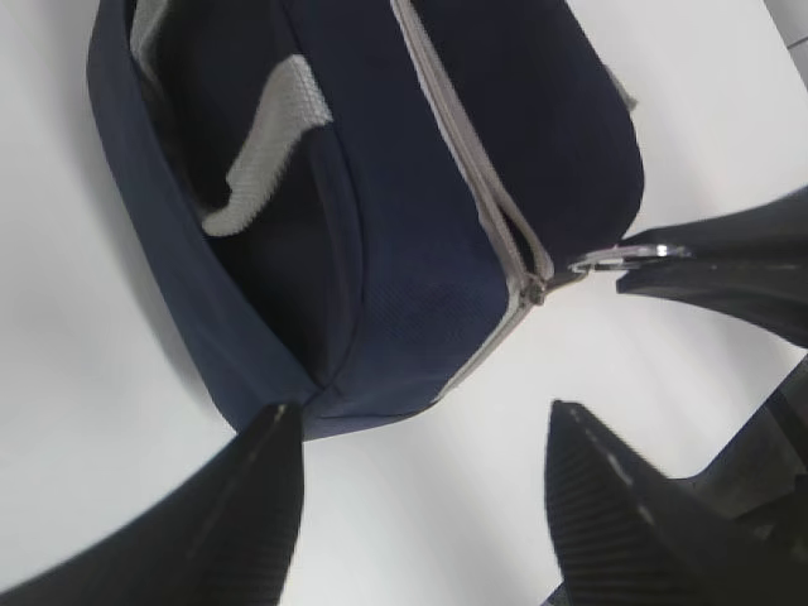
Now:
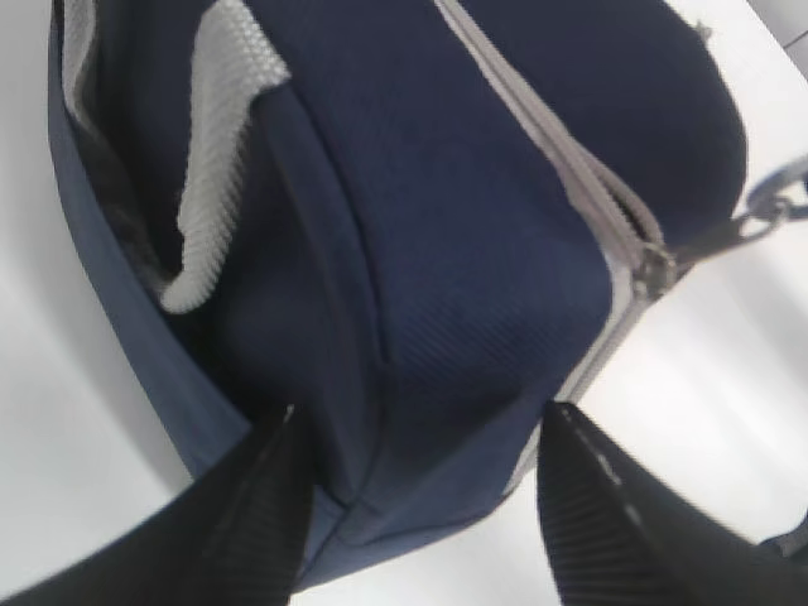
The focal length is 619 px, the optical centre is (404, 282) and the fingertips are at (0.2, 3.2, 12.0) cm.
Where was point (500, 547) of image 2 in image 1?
[423, 439]
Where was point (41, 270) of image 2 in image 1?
[62, 150]
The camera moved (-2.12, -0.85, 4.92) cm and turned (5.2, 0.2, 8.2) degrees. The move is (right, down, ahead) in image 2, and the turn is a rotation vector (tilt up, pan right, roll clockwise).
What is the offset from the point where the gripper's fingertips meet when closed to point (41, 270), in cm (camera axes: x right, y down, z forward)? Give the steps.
In image 1: (62, 150)
Lens distortion: small, but the point shifts too little to triangulate reliably
Depth by eye ≈ 27.2 cm
Right of the camera ≈ -15.8 cm
Down from the camera ≈ -0.5 cm
From the fingertips = (right, down, depth) - fingertips = (-15.8, -0.5, 27.2) - (0.2, 3.2, 12.0) = (-16.0, -3.7, 15.2) cm
Would the fingertips close on that exact spot? no
